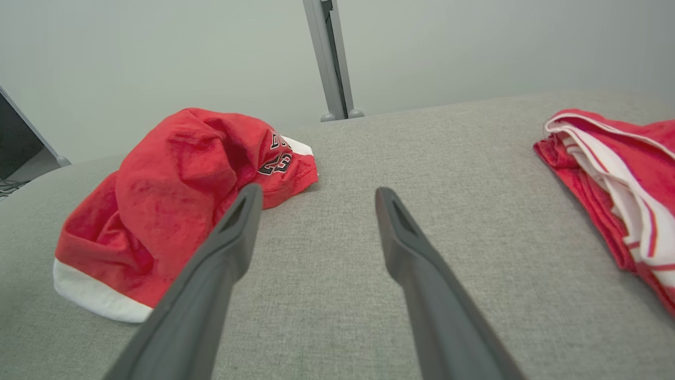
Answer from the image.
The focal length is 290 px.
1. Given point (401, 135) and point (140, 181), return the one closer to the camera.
point (140, 181)
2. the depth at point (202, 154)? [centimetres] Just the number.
23.5
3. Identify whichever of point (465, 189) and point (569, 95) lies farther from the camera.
point (569, 95)
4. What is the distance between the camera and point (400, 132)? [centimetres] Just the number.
35.3
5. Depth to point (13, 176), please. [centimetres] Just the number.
153.9
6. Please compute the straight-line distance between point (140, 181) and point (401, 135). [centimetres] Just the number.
27.1
